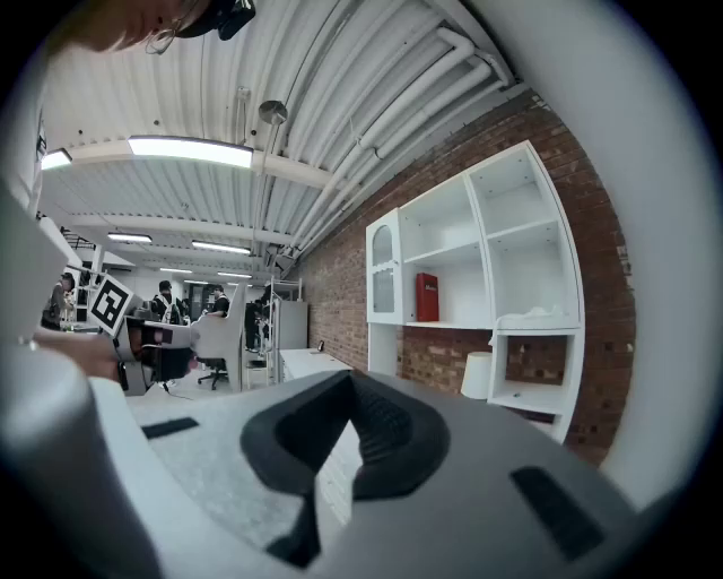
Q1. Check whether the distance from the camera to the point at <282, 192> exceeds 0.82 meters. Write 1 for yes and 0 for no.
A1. 1

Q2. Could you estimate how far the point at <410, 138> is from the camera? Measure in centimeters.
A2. 97.3 centimeters.

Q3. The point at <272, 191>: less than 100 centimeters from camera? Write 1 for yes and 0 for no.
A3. 0

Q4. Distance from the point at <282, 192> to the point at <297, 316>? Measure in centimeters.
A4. 192.3 centimeters.

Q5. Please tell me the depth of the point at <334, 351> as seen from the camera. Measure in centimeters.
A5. 207.0 centimeters.

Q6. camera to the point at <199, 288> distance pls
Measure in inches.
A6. 149.7 inches.

